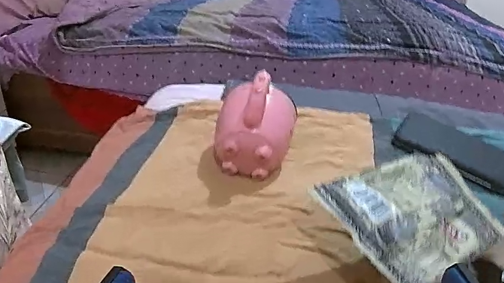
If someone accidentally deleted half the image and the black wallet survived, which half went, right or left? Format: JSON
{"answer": "left"}
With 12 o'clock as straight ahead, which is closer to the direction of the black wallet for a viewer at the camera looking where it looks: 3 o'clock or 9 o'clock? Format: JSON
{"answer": "3 o'clock"}
